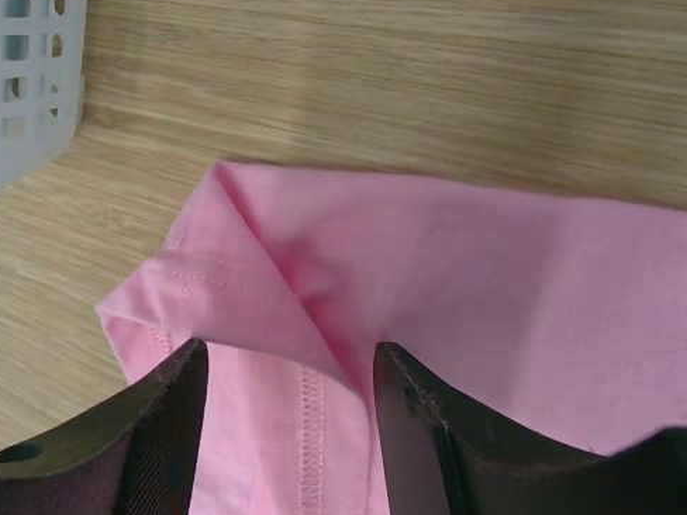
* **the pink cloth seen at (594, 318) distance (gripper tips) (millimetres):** 74
